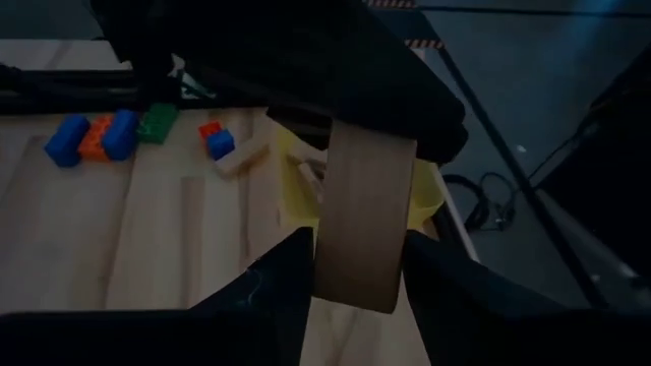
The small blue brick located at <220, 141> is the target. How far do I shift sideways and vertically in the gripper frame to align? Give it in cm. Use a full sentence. The sideways and vertical offset from the gripper's axis to the small blue brick located at <220, 141> is 15.5 cm to the left and 4.6 cm down.
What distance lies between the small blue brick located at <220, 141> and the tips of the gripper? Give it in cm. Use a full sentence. The distance separating the small blue brick located at <220, 141> from the fingertips is 37.3 cm.
